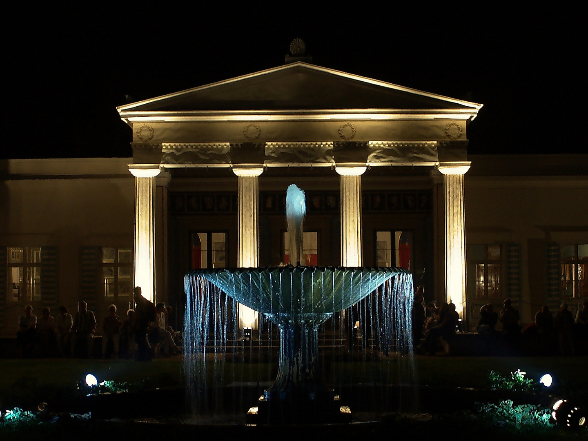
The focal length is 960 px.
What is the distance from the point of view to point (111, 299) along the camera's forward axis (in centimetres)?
2155

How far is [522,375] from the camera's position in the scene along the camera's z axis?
34.9ft

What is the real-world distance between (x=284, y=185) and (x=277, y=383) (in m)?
14.1

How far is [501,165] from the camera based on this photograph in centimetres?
2226

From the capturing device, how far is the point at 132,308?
17966mm

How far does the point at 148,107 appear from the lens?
18448 millimetres

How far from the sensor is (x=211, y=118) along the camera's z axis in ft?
61.1

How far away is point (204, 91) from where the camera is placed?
18.5 meters

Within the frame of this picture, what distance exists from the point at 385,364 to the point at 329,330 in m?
6.20

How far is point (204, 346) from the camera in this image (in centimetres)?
1196

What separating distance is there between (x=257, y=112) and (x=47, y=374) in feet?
25.5

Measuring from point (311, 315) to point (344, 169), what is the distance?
10.4 metres

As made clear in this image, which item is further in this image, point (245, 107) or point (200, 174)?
point (200, 174)

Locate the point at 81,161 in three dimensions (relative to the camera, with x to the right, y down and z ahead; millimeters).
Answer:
(-4911, -1374, 21898)

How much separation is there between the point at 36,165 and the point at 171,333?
25.6ft

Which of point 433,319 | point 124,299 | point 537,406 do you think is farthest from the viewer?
point 124,299

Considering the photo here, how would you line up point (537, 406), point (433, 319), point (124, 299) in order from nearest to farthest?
point (537, 406) < point (433, 319) < point (124, 299)

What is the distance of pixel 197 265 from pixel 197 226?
102cm

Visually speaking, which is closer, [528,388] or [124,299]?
[528,388]

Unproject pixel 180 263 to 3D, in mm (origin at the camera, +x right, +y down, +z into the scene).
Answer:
(-2704, 1029, 22743)

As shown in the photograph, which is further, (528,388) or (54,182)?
(54,182)

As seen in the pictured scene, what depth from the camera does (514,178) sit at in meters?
22.0

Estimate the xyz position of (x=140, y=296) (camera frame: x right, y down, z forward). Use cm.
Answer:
(-248, 122, 1534)
